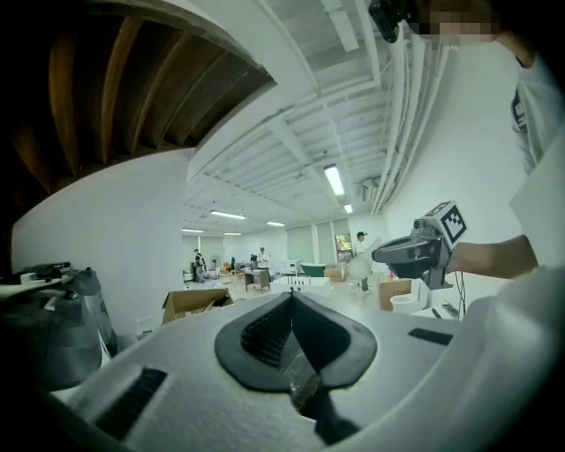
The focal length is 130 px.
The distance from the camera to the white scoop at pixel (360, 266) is 23.5 cm.
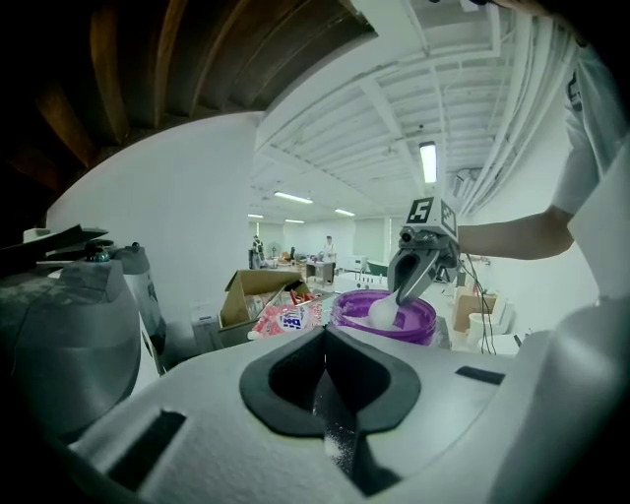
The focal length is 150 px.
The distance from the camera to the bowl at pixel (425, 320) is 20.2 cm.
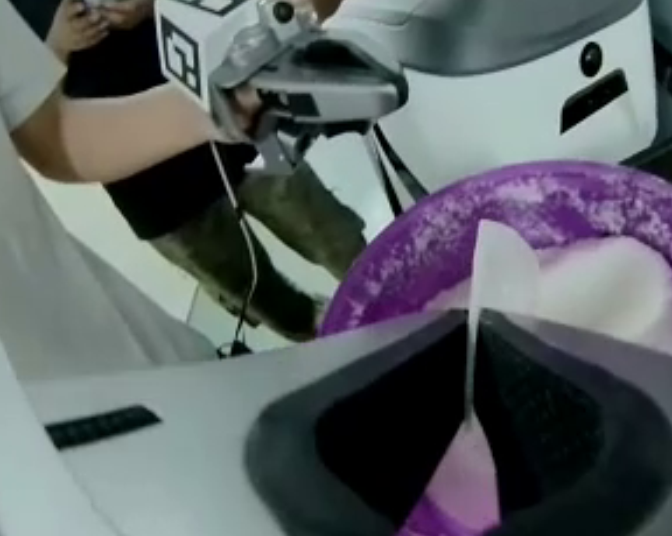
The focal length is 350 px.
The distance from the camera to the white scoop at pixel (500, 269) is 12.8 cm.
